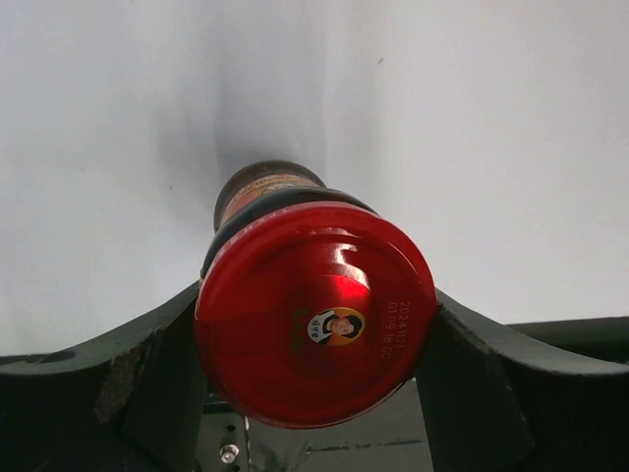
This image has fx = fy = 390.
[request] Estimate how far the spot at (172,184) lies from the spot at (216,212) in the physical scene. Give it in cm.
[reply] about 4.1 centimeters
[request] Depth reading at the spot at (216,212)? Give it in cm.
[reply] about 21.8 centimeters
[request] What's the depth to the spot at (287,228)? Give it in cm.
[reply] about 9.5 centimeters
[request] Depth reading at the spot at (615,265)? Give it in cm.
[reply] about 28.5 centimeters
